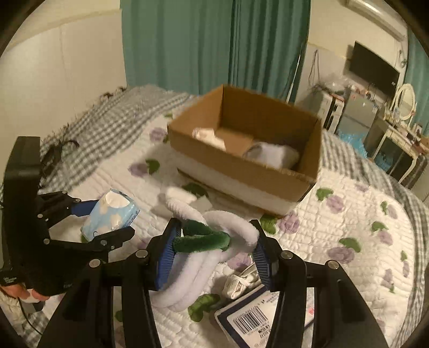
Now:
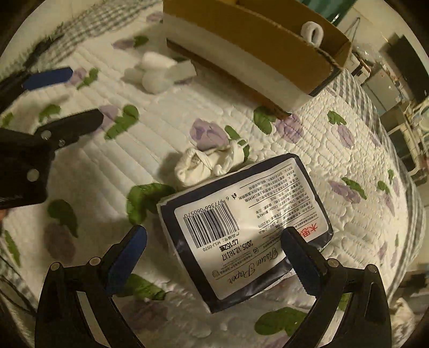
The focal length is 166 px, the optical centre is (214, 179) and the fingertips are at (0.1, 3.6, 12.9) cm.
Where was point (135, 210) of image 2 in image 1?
[194, 312]
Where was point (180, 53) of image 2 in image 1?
[189, 178]
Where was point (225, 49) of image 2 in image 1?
[229, 182]
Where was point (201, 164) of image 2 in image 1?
[242, 285]
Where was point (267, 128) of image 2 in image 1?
[272, 230]
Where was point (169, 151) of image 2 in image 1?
[216, 276]
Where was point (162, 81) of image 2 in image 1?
[189, 217]
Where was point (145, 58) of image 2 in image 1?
[168, 194]
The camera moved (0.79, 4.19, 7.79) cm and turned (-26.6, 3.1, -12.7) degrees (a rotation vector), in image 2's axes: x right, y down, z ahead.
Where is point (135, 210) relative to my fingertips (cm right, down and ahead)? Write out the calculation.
In image 1: (194, 312)
Lens distortion: too large to triangulate
Estimated depth ≈ 12.7 cm
Right of the camera ≈ -6.6 cm
Down from the camera ≈ 2.6 cm
From the fingertips = (right, down, depth) - fingertips = (-6.6, 2.6, 12.7) - (0.1, 3.6, 12.9) = (-6.7, -1.0, -0.2) cm
Between the fingers? no
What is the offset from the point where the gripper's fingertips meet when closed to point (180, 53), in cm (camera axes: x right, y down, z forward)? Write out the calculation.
In image 1: (189, 178)
Lens distortion: too large to triangulate
Estimated depth ≈ 18.9 cm
Right of the camera ≈ -5.1 cm
Down from the camera ≈ -18.8 cm
From the fingertips = (right, down, depth) - fingertips = (-5.1, -18.8, 18.9) - (0.1, 3.6, 12.9) = (-5.2, -22.4, 6.0) cm
Between the fingers? no
